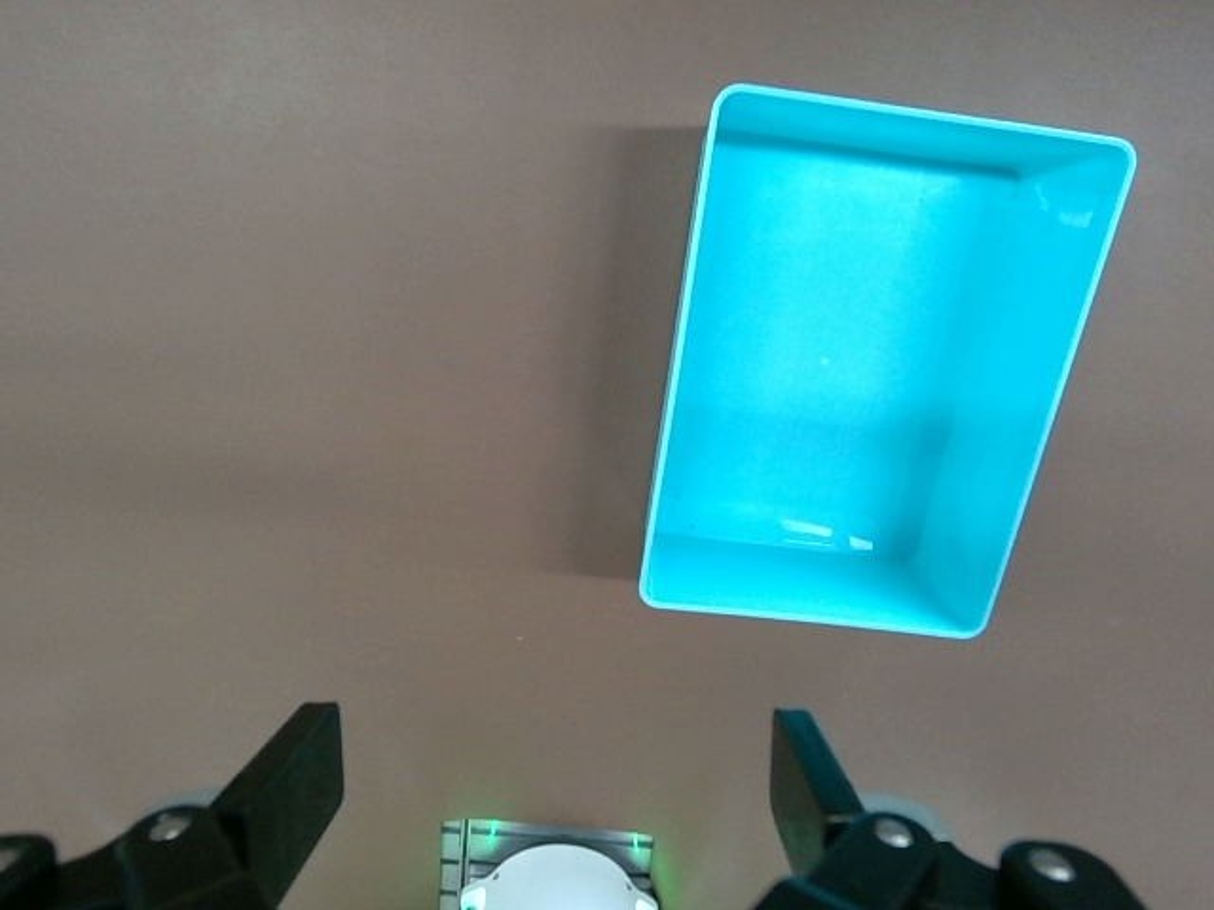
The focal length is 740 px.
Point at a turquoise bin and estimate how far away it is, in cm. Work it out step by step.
Pixel: (896, 264)
Opposite edges: (676, 341), (1058, 397)
Span in the image = sqrt((1058 - 676)^2 + (397 - 341)^2) = 386 px
Actual span: about 24.8 cm
Depth = focal length * actual span / span in the image = 740 * 24.8 / 386 = 47.5 cm
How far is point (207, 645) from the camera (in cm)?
61.0
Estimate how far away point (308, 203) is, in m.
0.50
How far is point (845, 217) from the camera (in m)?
0.51
